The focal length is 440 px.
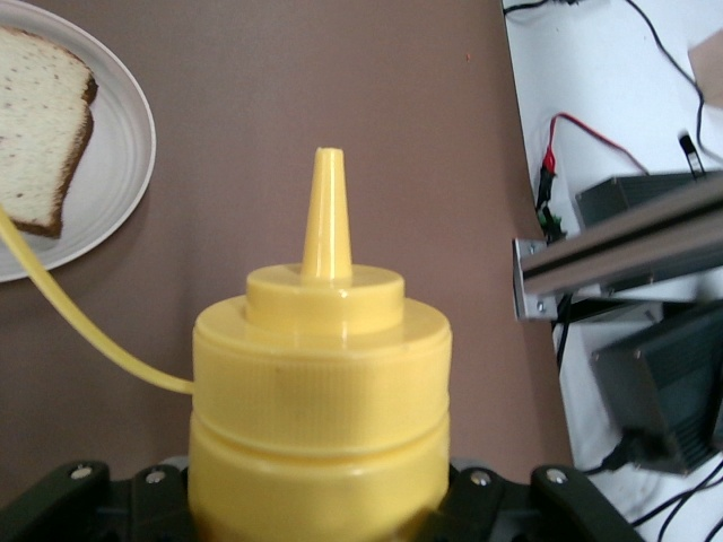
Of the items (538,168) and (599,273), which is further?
(538,168)

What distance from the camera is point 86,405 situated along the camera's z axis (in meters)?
0.270

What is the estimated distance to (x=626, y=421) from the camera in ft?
1.387

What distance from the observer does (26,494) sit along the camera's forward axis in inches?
3.70

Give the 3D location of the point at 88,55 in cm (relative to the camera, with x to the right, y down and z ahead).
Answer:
(-19.4, -15.3, 30.5)

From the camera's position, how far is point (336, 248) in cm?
10.0

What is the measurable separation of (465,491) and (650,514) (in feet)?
1.469

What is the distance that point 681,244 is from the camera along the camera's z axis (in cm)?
29.0

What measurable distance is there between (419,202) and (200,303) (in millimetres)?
214

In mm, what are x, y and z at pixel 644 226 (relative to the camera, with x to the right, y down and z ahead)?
(200, -33, 310)

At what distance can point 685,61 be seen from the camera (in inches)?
26.96

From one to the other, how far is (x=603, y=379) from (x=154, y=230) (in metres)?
0.434

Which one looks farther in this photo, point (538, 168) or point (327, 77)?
point (538, 168)

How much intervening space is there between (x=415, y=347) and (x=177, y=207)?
284 mm

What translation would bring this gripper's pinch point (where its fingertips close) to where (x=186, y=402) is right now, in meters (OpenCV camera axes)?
(-0.109, 0.028, 0.130)

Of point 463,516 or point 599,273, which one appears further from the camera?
point 599,273

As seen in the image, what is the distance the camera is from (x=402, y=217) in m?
0.398

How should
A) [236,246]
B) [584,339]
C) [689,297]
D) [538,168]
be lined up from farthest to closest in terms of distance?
1. [689,297]
2. [538,168]
3. [584,339]
4. [236,246]

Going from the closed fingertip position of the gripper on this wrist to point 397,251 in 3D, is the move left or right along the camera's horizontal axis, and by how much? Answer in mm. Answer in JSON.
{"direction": "right", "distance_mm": 40}

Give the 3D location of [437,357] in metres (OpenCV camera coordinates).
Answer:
(0.016, 0.018, 0.095)

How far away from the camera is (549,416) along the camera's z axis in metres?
0.406

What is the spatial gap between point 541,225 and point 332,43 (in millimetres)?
279

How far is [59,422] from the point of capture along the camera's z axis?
0.263 meters

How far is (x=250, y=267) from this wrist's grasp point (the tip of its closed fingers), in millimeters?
196

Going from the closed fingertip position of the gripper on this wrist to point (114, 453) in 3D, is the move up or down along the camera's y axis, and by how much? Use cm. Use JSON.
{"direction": "down", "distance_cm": 5.3}

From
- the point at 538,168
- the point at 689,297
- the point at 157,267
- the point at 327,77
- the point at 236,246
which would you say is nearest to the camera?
the point at 157,267

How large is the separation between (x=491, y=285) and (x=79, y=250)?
1.099 feet
